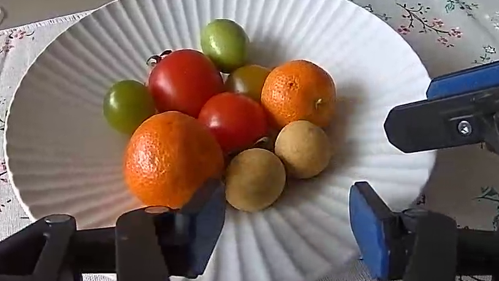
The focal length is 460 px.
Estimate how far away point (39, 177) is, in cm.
17.0
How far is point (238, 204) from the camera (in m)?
0.18
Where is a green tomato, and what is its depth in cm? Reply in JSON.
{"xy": [128, 105], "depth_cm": 20.7}
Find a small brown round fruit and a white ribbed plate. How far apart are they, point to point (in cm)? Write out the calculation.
Small brown round fruit: at (301, 146), depth ≈ 18.9 cm
White ribbed plate: at (63, 152), depth ≈ 19.0 cm
Gap in the image plane ≈ 10.8 cm
Depth gap = 19.0 - 18.9 = 0.1 cm
Total distance = √(gap in the image plane² + depth gap²) = √(10.8² + 0.1²) = 10.8 cm
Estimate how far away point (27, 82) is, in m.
0.21
